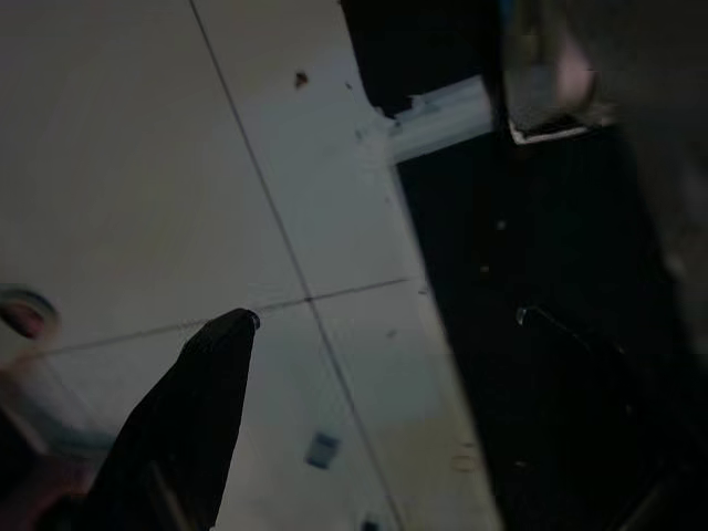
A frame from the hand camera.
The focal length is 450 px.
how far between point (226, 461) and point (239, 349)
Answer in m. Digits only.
0.022
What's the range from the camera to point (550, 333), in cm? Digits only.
9.4
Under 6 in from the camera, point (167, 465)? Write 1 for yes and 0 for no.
1
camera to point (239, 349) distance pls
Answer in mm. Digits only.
96
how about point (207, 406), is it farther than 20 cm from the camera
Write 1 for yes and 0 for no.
0
